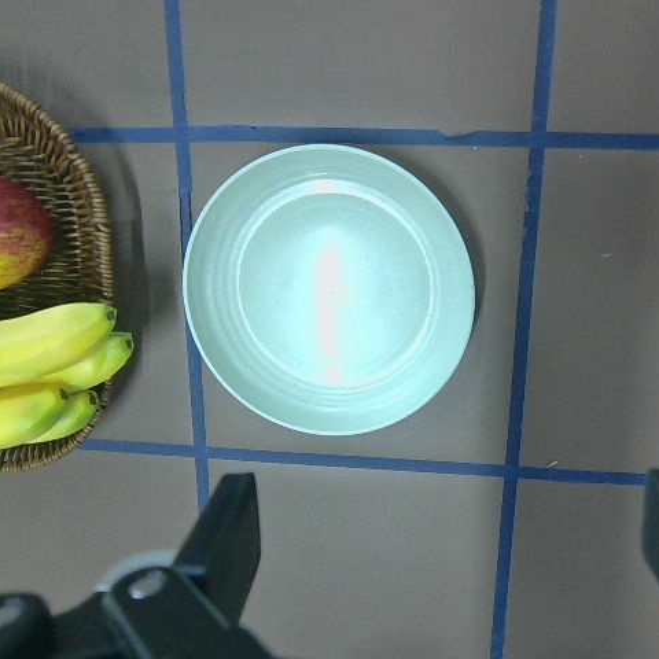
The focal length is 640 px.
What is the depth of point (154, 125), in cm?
43.5
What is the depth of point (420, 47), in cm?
40.7
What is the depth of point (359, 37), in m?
0.409
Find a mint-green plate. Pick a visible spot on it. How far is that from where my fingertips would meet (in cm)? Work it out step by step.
Where the fingertips would meet: at (449, 484), depth ≈ 15.9 cm
Mint-green plate: at (330, 287), depth ≈ 44.5 cm
Forward = object depth − fingertip depth = 44.5 − 15.9 = 28.6 cm
Right of the fingertips ≈ -6.2 cm
Down from the fingertips ≈ -6.7 cm
Distance = √(forward² + right² + down²) = √(28.6² + (-6.2)² + (-6.7)²) = 30.0 cm
